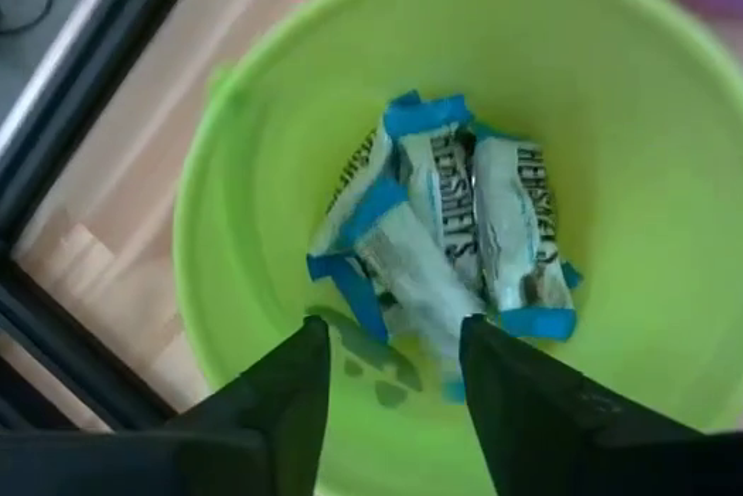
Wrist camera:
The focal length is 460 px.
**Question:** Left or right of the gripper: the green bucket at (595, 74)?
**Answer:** I'd say right.

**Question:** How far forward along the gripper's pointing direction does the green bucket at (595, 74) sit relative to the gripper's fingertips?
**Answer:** Something like 39 millimetres.

